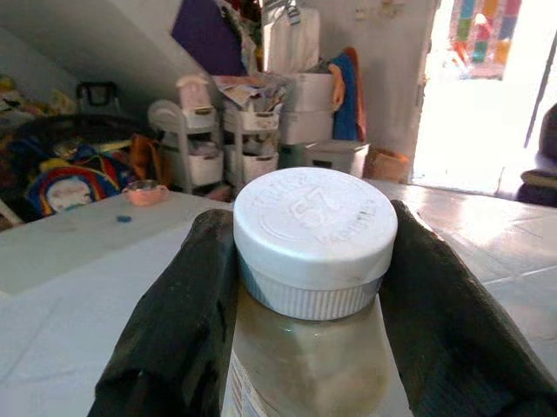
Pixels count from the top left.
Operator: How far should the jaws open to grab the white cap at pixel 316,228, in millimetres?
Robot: Approx. 32 millimetres.
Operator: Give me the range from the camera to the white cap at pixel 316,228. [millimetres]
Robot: Approx. 73 millimetres.
